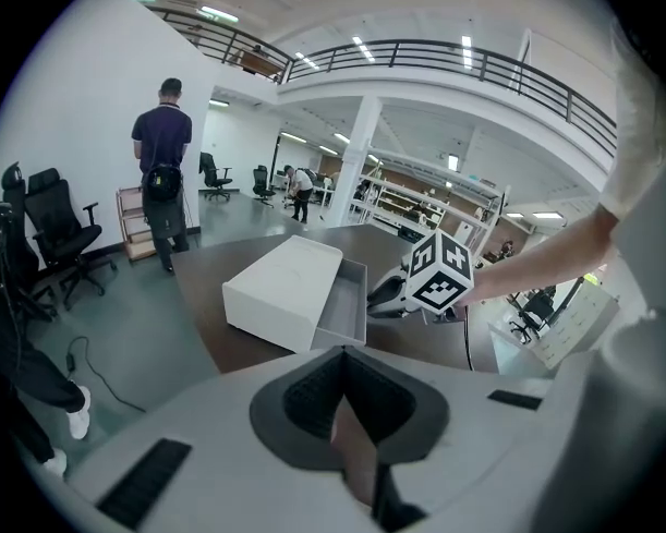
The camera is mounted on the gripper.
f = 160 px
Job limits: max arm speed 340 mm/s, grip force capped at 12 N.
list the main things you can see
white box, dark table, black-and-white marker cube, office chairs, people, railing, shelving
From the camera, how far is point (x=250, y=150)?
About 3.88m.
i need the depth for point (x=338, y=145)
About 4.66m.
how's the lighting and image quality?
bright indoor light, fisheye distortion, dark corners, slightly soft
am i right that point (x=321, y=275) is further from camera than point (x=268, y=227)
Return a boolean.
False
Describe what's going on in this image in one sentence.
A fisheye gripper view of a large workshop or office space, with someone's arm holding a marker-covered device by a partly open white box on a dark table while other people stand in the background.
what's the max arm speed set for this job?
340 mm/s
Could you estimate how far the box located at (x=281, y=285) is from the camera?
About 0.24m.
